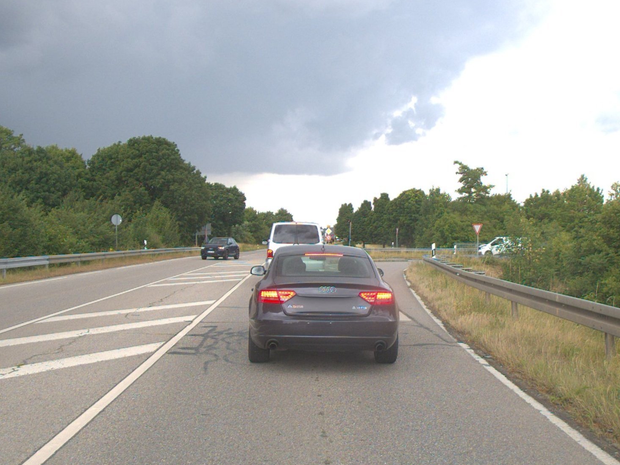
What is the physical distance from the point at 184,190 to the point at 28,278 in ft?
161

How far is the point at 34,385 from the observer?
7.02 m

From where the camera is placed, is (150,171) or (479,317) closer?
(479,317)

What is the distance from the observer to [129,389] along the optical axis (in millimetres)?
6837

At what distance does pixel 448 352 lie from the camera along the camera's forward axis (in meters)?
9.22

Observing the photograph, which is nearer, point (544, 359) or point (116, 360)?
point (544, 359)

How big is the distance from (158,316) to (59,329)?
225cm

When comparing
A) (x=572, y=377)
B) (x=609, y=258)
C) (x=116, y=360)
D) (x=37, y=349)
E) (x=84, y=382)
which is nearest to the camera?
(x=572, y=377)

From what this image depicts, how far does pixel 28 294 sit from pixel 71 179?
52.3 meters

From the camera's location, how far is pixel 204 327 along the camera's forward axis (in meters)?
11.6

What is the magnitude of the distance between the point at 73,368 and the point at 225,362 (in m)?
1.75

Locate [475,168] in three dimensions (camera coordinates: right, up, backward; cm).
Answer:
(1929, 710, -7940)

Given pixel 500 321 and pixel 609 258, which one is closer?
pixel 500 321

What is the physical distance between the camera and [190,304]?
15.6 metres

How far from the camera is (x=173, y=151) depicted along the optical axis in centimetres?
7520

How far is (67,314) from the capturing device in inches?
517

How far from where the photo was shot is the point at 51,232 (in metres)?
30.7

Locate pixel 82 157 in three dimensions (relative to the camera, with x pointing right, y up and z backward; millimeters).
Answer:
(-26268, 8312, -79416)

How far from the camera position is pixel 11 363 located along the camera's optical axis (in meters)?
8.20

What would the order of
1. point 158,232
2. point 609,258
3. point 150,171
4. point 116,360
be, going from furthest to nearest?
point 150,171
point 158,232
point 609,258
point 116,360

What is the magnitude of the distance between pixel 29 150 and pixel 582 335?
6477 centimetres

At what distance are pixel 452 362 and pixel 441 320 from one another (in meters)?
4.47

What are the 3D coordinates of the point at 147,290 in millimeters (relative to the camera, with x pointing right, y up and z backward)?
(-4571, -1568, -19291)
